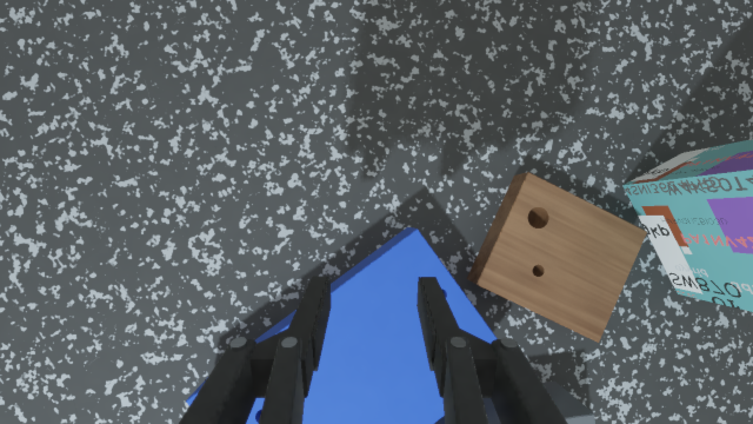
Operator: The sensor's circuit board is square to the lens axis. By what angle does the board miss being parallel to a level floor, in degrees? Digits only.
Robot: 4
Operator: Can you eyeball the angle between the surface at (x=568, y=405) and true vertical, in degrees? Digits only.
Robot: 0
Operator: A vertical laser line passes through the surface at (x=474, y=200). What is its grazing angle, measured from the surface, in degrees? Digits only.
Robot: 90
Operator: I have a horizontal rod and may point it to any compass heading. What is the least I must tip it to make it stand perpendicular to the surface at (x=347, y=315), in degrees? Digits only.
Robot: 90
